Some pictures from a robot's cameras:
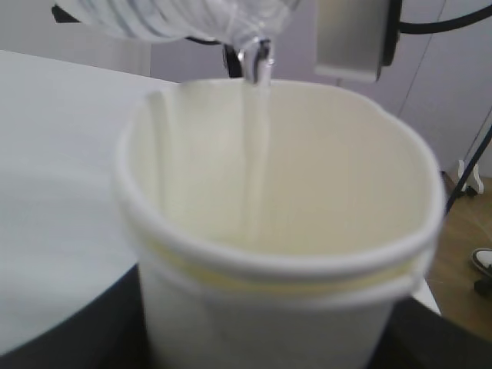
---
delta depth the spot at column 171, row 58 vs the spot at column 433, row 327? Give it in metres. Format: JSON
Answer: {"estimate_m": 1.51}
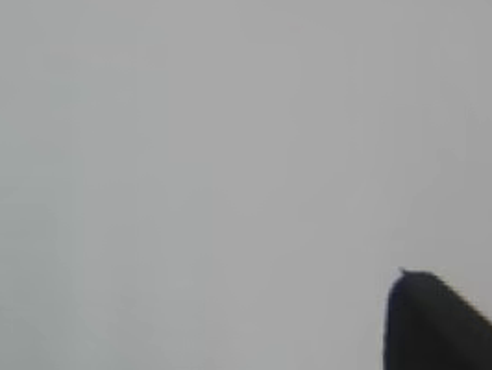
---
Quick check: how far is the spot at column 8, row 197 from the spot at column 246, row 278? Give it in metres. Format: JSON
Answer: {"estimate_m": 0.11}
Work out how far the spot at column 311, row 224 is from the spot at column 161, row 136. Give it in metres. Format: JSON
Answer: {"estimate_m": 0.08}
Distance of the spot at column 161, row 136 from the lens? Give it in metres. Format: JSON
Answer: {"estimate_m": 0.41}
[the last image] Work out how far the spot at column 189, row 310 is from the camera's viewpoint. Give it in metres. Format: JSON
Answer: {"estimate_m": 0.36}
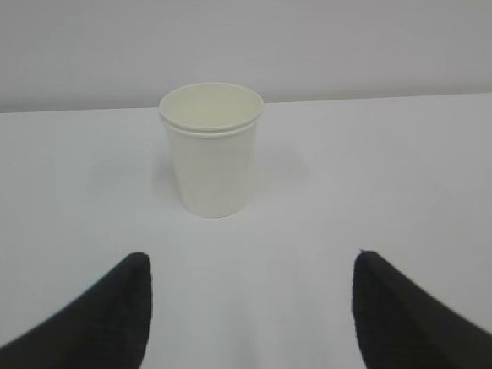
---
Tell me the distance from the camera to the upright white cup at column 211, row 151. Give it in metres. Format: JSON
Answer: {"estimate_m": 0.28}
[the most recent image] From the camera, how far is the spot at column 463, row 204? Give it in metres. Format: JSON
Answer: {"estimate_m": 0.34}
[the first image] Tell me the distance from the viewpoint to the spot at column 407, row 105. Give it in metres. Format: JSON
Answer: {"estimate_m": 1.84}
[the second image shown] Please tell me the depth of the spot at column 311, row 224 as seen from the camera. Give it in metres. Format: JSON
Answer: {"estimate_m": 0.39}
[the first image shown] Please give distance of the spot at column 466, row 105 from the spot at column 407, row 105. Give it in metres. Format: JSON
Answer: {"estimate_m": 0.28}
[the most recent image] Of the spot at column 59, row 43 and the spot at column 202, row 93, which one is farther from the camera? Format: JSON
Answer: {"estimate": "spot at column 59, row 43"}
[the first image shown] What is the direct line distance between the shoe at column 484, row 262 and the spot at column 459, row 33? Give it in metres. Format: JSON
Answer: {"estimate_m": 0.98}
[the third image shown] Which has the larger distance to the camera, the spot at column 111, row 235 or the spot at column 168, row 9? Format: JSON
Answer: {"estimate": "spot at column 168, row 9"}
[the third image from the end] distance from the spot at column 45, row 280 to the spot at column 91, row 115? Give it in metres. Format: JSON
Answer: {"estimate_m": 0.22}
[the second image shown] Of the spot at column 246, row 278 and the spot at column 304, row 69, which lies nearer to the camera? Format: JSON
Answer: {"estimate": "spot at column 246, row 278"}
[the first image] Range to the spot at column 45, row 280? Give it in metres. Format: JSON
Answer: {"estimate_m": 0.20}
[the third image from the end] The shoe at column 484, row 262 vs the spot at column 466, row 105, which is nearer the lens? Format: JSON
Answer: {"estimate": "shoe at column 484, row 262"}
